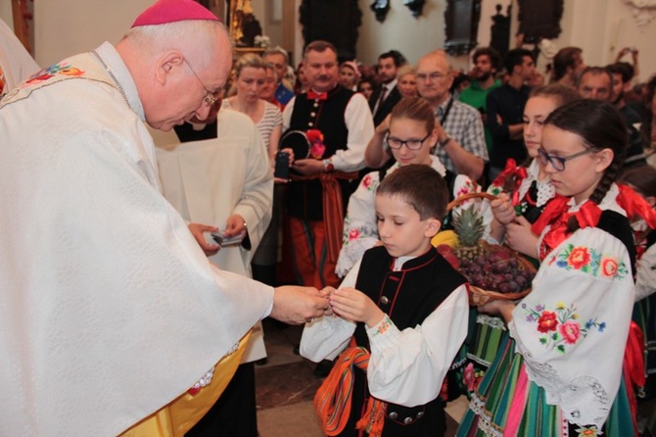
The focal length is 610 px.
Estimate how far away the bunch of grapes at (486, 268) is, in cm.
217.2
